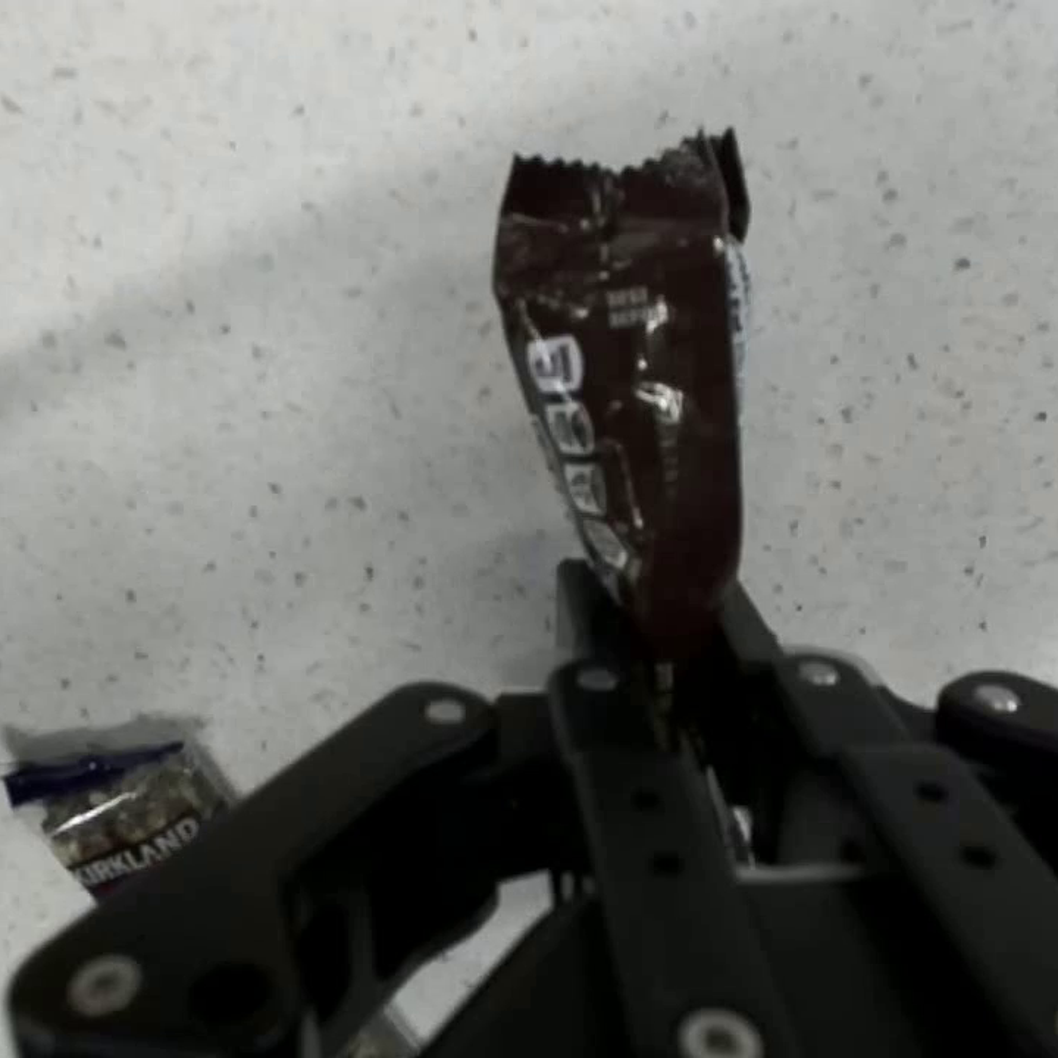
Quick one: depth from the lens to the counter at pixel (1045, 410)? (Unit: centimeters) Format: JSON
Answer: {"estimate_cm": 19}
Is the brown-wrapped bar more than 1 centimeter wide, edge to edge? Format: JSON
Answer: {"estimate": true}
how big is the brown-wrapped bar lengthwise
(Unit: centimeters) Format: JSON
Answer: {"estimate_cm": 5}
